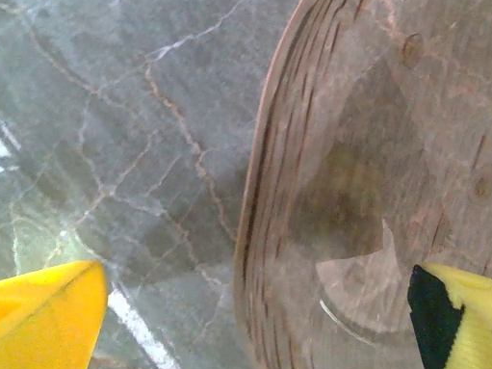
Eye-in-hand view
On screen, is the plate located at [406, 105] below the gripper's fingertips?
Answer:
no
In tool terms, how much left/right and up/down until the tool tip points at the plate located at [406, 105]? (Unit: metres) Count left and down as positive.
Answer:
(-0.039, -0.039)
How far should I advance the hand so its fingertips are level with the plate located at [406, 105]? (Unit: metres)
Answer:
0.023
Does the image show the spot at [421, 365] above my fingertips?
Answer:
no
